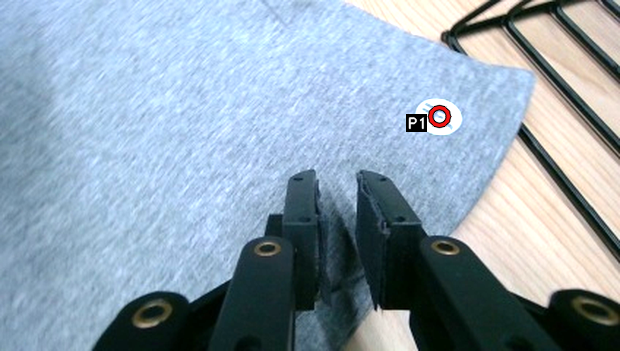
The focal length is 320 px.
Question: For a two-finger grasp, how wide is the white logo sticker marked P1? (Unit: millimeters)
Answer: 19 mm

